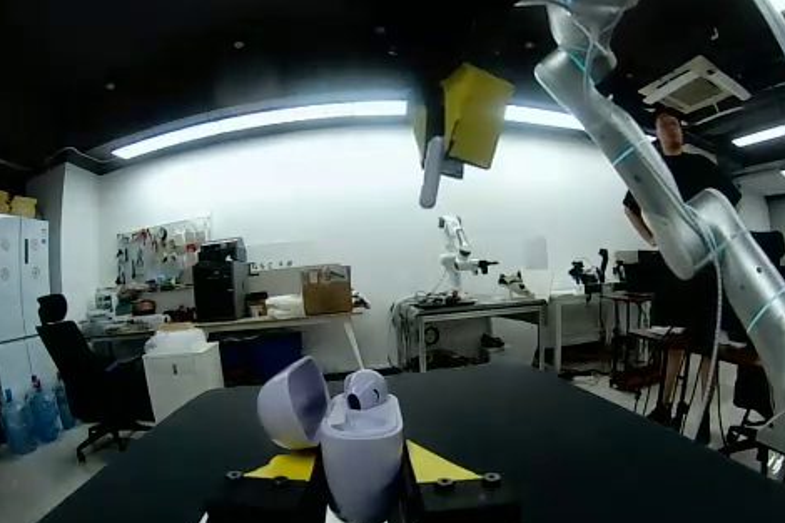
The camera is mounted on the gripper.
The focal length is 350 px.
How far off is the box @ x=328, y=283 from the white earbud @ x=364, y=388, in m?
2.387
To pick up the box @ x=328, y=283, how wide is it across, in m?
0.343
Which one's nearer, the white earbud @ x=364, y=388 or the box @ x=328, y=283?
white earbud
